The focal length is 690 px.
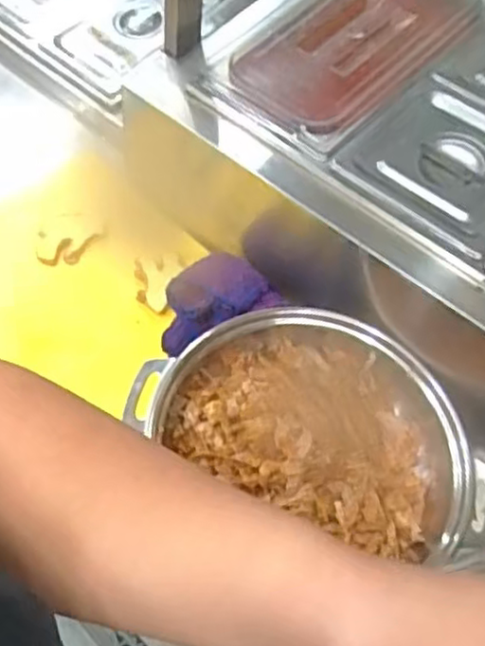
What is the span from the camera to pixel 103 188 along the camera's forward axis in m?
0.83

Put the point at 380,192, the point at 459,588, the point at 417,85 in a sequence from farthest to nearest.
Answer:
the point at 417,85 → the point at 380,192 → the point at 459,588

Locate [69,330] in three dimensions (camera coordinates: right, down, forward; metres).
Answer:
(-0.195, 0.010, 0.764)

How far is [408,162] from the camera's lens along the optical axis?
27.59 inches

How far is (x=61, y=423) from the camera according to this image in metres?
0.32

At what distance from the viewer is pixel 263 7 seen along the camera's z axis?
86.1cm

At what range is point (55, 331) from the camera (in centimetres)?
76.1

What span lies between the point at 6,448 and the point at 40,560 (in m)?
0.05

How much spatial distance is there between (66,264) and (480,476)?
1.635ft

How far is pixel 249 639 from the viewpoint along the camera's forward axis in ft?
0.95

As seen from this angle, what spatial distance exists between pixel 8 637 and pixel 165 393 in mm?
432

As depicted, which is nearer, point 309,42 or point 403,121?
point 403,121

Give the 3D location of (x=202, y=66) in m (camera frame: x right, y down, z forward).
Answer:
(-0.047, -0.281, 0.788)

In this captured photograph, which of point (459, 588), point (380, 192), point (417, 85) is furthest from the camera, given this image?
point (417, 85)

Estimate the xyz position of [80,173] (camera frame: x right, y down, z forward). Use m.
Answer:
(-0.203, -0.182, 0.857)

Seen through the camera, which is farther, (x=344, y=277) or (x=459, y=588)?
(x=344, y=277)

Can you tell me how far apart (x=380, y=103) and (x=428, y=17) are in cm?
15.1

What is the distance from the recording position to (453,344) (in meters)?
0.75

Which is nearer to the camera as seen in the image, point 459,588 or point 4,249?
point 459,588

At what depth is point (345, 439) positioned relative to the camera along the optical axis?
2.065 ft

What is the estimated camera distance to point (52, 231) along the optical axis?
0.81 meters

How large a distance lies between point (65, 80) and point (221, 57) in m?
0.33

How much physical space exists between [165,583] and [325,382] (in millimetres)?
429
